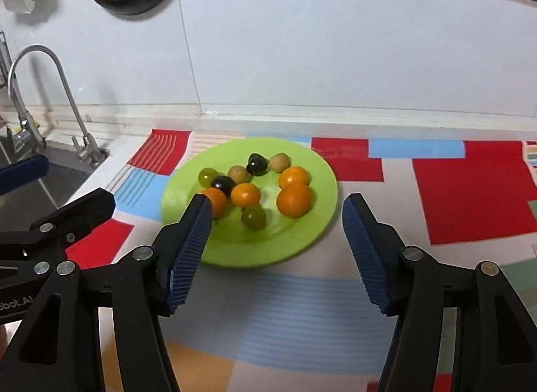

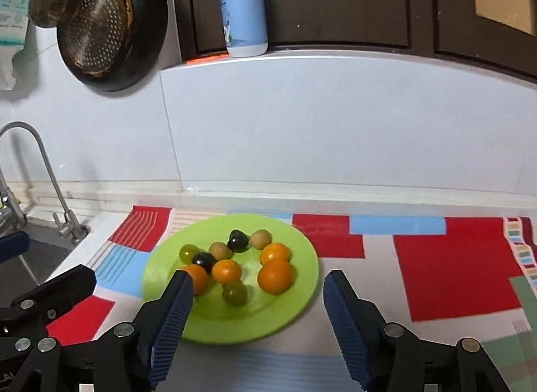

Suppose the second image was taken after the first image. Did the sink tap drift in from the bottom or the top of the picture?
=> The top.
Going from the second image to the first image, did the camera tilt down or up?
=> Down.
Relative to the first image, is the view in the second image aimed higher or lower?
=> Higher.
